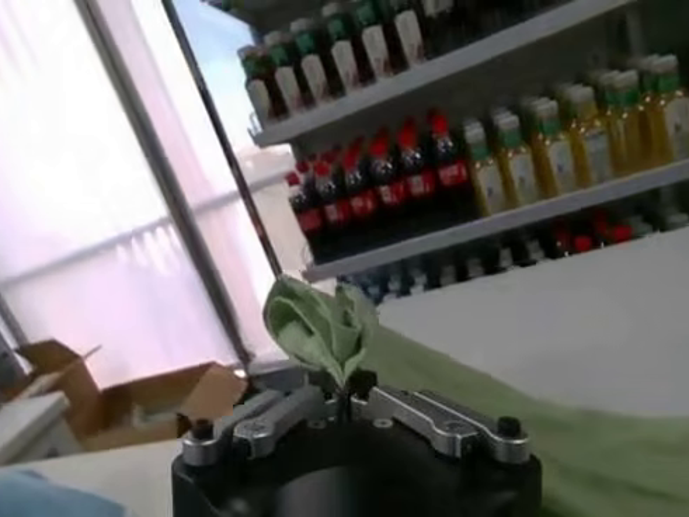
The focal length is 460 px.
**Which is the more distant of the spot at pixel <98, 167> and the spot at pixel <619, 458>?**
spot at pixel <98, 167>

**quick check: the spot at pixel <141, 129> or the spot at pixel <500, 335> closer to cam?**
spot at pixel <500, 335>

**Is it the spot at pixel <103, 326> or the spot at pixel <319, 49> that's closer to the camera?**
spot at pixel <319, 49>

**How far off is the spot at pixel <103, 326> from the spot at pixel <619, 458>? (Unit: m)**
2.41

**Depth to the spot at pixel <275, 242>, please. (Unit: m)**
1.88

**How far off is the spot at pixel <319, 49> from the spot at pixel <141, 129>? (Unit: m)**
1.06

